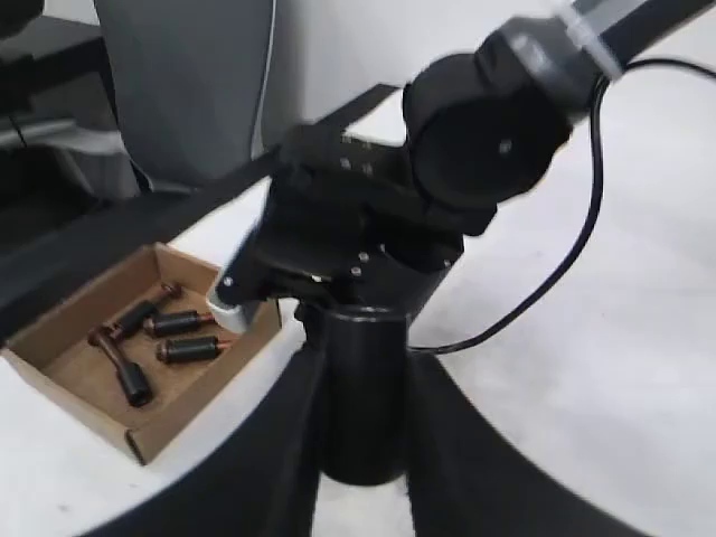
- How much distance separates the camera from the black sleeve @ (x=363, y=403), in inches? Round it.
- roughly 4 inches
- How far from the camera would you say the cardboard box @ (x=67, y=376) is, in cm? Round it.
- roughly 45 centimetres
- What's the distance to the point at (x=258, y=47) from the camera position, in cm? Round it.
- roughly 87 centimetres
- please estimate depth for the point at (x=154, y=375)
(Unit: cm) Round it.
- roughly 45 centimetres
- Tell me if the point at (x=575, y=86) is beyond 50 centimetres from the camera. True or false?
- false
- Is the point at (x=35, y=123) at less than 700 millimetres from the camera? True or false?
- false
